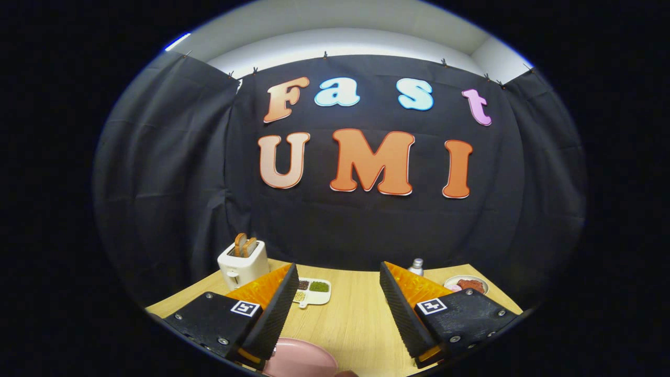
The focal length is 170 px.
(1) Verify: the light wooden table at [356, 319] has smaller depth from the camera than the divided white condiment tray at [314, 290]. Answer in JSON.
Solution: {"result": true}
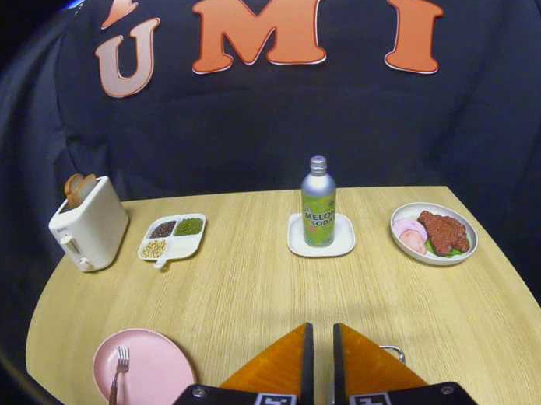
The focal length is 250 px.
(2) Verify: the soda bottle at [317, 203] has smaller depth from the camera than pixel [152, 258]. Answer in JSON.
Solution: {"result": true}
